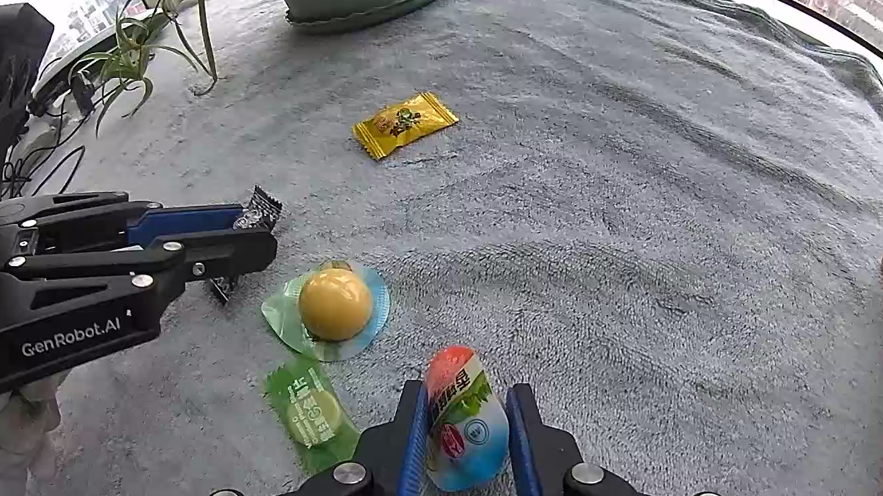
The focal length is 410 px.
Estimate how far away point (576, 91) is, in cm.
20.0
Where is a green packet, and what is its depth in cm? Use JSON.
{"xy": [300, 394], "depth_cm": 13.9}
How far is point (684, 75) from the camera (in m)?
0.201
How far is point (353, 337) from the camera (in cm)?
14.9
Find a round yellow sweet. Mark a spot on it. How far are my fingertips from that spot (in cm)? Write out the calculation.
Where the fingertips would meet: at (465, 404), depth: about 12.9 cm
Round yellow sweet: at (334, 297), depth: about 14.2 cm
Forward = object depth - fingertip depth = 14.2 - 12.9 = 1.3 cm
Right of the fingertips: about -4.6 cm
Down from the fingertips: about -3.4 cm
Total distance = sqrt(forward^2 + right^2 + down^2) = sqrt(1.3^2 + (-4.6)^2 + (-3.4)^2) = 5.9 cm
